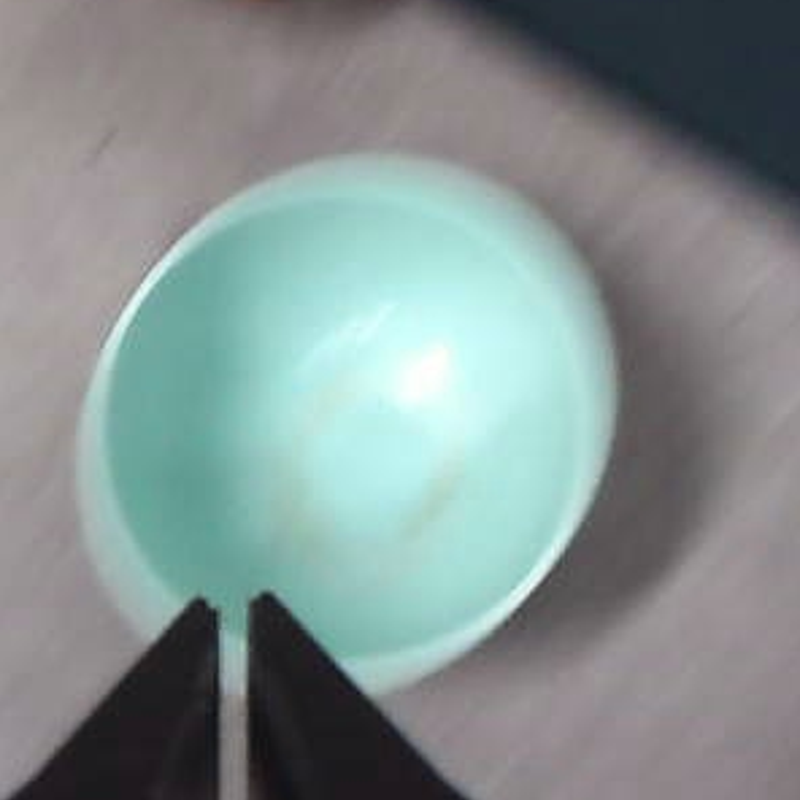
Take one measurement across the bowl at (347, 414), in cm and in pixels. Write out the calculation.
Actual size ≈ 12.0 cm
Edges: (113, 335), (585, 507)
Size in pixels = √((585 − 113)² + (507 − 335)²) = 502 px
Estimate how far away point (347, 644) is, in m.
0.286
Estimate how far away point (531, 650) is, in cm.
30.1
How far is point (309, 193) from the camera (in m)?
0.306
